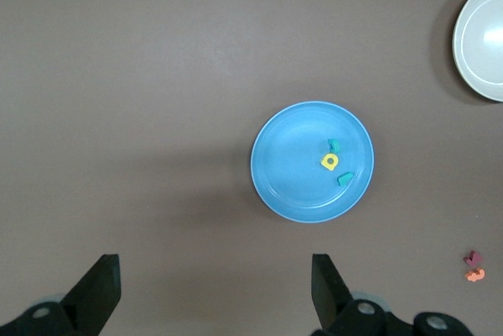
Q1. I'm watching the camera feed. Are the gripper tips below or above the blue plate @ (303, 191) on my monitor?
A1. below

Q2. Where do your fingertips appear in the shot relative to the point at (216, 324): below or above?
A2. above

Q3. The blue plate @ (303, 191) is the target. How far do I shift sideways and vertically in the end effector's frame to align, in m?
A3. right: 0.12, down: 0.06

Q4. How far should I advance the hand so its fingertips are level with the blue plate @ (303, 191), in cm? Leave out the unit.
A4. 37

